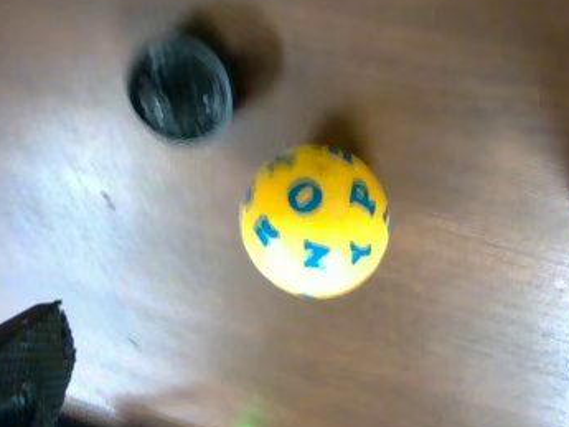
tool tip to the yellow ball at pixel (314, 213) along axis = 104 mm.
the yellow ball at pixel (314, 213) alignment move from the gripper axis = 5 mm left and 45 mm down.
